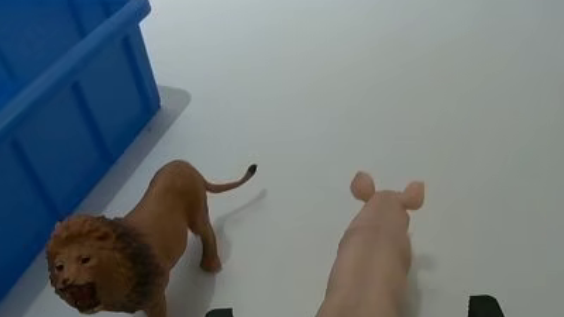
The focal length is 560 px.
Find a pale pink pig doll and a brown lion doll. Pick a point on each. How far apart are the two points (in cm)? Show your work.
Pale pink pig doll: pixel (367, 282), depth ≈ 18.8 cm
Brown lion doll: pixel (134, 240), depth ≈ 19.2 cm
Offset in the image plane ≈ 8.2 cm
Depth offset = 19.2 − 18.8 = 0.4 cm
Total distance = √(offset in the image plane² + depth offset²) = √(8.2² + 0.4²) = 8.2 cm
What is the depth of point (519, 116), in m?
0.332
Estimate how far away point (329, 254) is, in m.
0.262
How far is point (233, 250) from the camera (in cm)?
26.7
